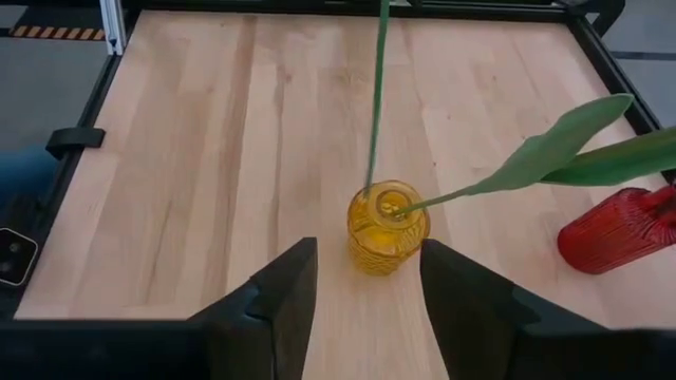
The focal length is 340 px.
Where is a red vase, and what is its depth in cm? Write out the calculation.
Location: (625, 228)
Opposite edges: (608, 198), (633, 260)
Size in the image = √((633 − 608)² + (260 − 198)²) = 67 px
Real size ≈ 6.2 cm
Distance from the camera = focal length × real size ÷ size in the image = 340 × 6.2 ÷ 67 = 31.5 cm
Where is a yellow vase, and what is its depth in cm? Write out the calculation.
Location: (386, 235)
Opposite edges: (348, 228), (429, 228)
Size in the image = 429 − 348 = 81 px
Real size ≈ 6.9 cm
Distance from the camera = focal length × real size ÷ size in the image = 340 × 6.9 ÷ 81 = 29.0 cm
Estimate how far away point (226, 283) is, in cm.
33.3
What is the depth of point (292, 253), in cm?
9.0
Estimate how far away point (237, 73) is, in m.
0.481
